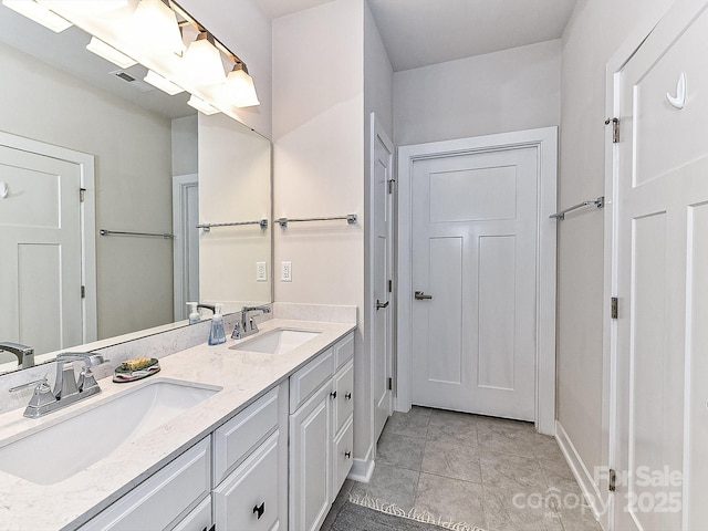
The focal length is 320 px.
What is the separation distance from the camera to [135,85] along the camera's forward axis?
1.19 m

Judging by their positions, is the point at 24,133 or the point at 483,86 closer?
the point at 24,133

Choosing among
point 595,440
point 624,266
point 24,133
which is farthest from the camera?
point 595,440

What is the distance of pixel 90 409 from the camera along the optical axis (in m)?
0.85

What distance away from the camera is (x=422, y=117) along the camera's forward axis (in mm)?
2512

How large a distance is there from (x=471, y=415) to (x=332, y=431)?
4.91 ft

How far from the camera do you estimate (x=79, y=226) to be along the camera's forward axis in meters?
1.03

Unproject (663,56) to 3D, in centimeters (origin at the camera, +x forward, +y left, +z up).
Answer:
(106, -103, 69)

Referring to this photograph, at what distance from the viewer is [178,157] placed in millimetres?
1357

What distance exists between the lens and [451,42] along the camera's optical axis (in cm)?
221

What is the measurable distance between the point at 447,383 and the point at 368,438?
95 centimetres

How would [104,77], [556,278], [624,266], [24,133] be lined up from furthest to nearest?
[556,278], [624,266], [104,77], [24,133]

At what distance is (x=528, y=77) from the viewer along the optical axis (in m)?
2.25

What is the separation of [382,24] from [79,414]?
2.43 m

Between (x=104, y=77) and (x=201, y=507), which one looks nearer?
(x=201, y=507)

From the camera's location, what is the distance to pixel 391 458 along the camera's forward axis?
197cm

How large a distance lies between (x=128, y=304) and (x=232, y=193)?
769 millimetres

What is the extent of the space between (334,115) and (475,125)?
119 centimetres

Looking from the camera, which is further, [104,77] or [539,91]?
[539,91]

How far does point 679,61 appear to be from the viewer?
3.24ft

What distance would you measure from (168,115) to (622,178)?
1.91 meters

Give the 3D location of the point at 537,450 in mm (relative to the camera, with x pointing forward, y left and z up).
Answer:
(2037, -1165, -1179)

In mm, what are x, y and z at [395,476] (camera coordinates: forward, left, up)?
(1811, -235, -1192)
